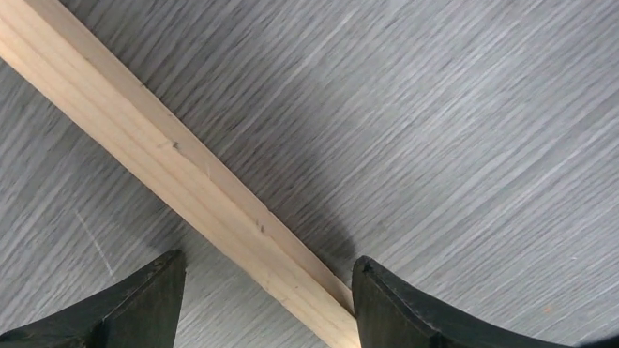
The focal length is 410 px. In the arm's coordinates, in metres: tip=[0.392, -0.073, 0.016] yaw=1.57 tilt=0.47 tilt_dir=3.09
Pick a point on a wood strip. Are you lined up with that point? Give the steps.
Wood strip: pixel (15, 16)
Going straight down, the gripper lands at: (266, 265)
Gap right in the image: about -0.057 m
Gap up in the image: about 0.081 m
Image right, in the arm's axes = (cos(yaw), sin(yaw)) = (cos(1.57), sin(1.57)) = (0.001, 1.000)
Image up, in the arm's axes = (-sin(yaw), cos(yaw)) = (-1.000, 0.001)
Move = gap right * image right + gap up * image up = -0.057 * (0.001, 1.000) + 0.081 * (-1.000, 0.001) = (-0.081, -0.057) m
New position = tip + move = (0.392, -0.073) + (-0.081, -0.057) = (0.311, -0.130) m
Length of the move = sqrt((-0.081)^2 + (-0.057)^2) = 0.099 m
Lined up (within 0.02 m)? 0.099 >= 0.02, so no
